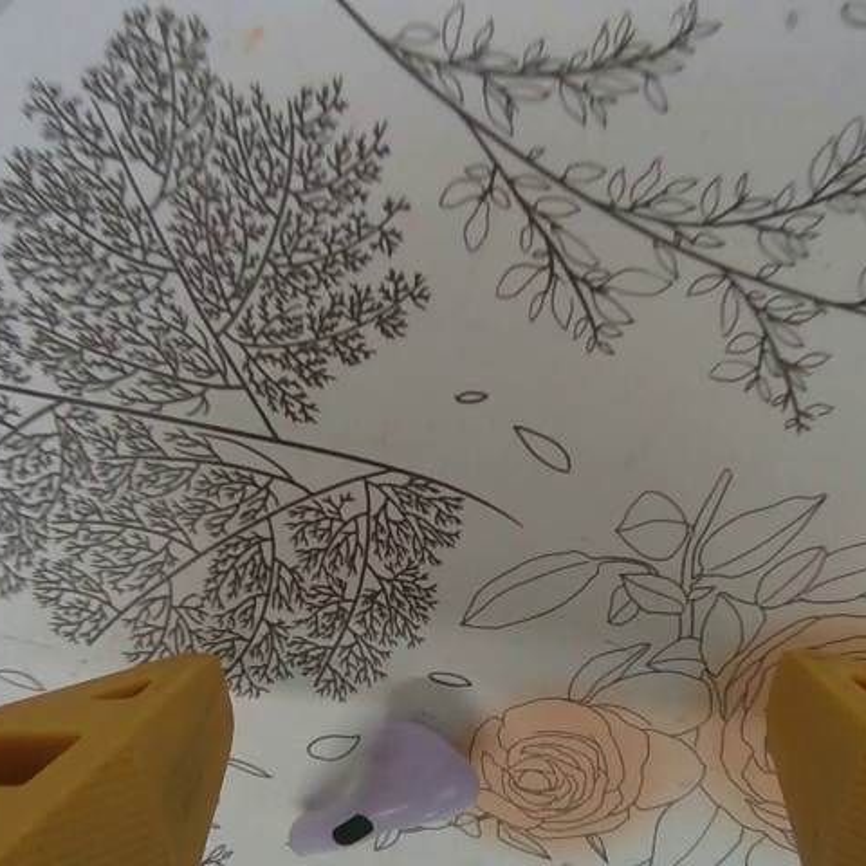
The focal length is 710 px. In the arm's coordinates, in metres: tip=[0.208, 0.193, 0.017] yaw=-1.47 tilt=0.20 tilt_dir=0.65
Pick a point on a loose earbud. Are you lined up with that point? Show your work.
Loose earbud: pixel (388, 805)
Where the gripper would land: (505, 657)
Error right in the image ~ -0.015 m
Error up in the image ~ -0.018 m
Image right, in the arm's axes = (cos(yaw), sin(yaw)) = (cos(-1.47), sin(-1.47)) = (0.101, -0.995)
Image up, in the arm's axes = (-sin(yaw), cos(yaw)) = (0.995, 0.101)
Move = error right * image right + error up * image up = -0.015 * (0.101, -0.995) + (-0.018) * (0.995, 0.101) = (-0.019, 0.013) m
Target = tip + move = (0.208, 0.193) + (-0.019, 0.013) = (0.189, 0.206) m
Distance to move = sqrt((-0.019)**2 + 0.013**2) = 0.023 m
Lined up (within 0.02 m)? 0.023 >= 0.02, so no
